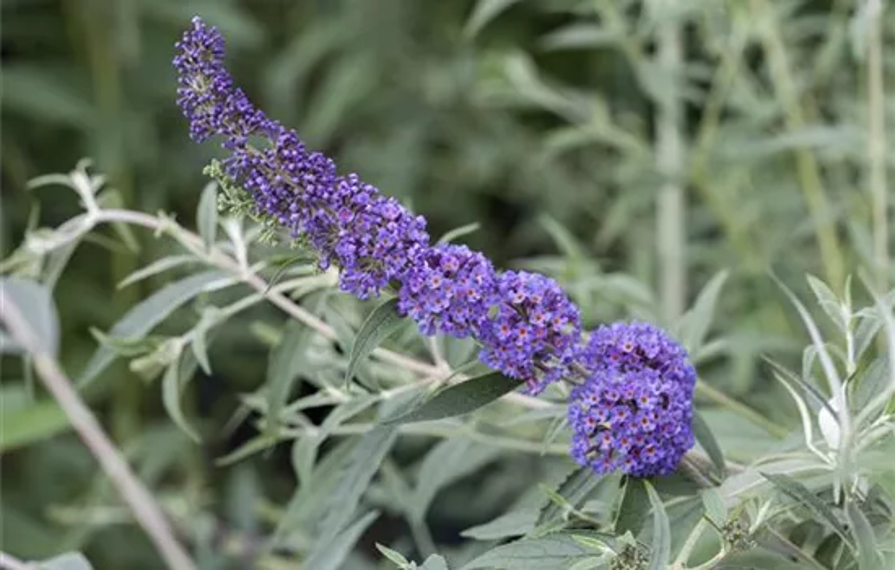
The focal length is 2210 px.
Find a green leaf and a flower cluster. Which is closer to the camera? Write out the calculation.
Green leaf: pixel (153, 315), depth: about 74.0 cm
Flower cluster: pixel (448, 277), depth: about 60.8 cm
Depths: 60.8 < 74.0
Closer to the camera: flower cluster
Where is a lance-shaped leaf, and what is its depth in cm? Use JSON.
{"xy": [461, 398], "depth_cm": 62.8}
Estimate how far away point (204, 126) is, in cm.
60.2
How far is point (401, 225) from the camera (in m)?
0.608
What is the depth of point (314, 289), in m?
0.742
